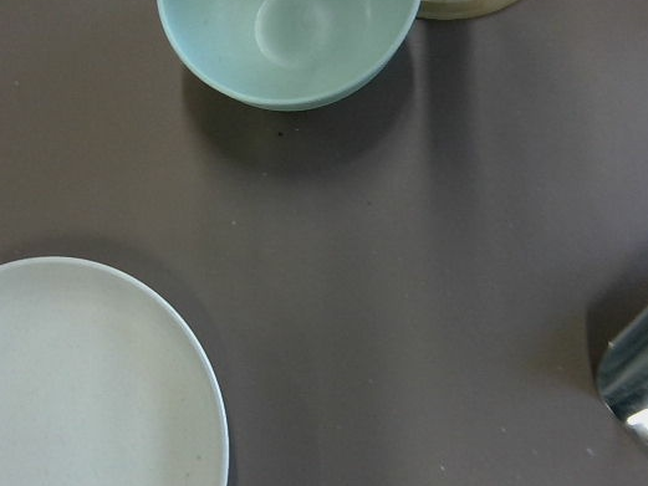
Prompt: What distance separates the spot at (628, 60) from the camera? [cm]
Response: 32.0 cm.

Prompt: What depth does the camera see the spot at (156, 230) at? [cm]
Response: 33.3 cm.

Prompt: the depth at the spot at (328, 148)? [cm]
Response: 33.0 cm.

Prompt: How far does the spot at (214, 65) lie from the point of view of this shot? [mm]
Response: 303 mm.

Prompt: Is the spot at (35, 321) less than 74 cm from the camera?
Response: Yes.

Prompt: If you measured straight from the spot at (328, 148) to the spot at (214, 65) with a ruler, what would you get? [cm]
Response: 7.8 cm.

